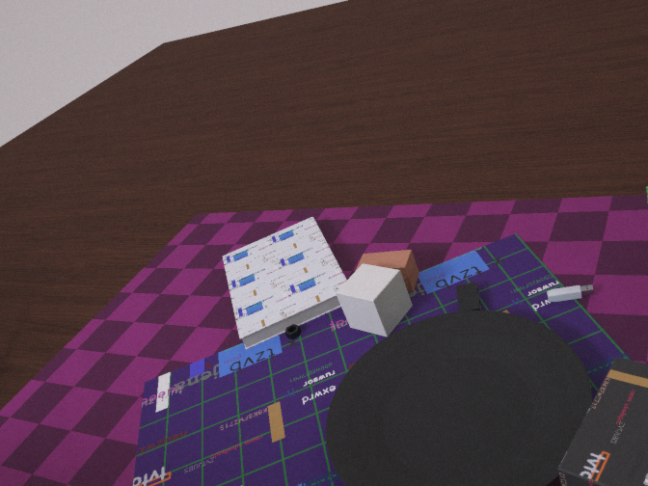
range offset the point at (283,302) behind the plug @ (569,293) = 148 millimetres
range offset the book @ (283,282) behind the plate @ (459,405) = 248 millimetres
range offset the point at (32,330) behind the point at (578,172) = 385 millimetres
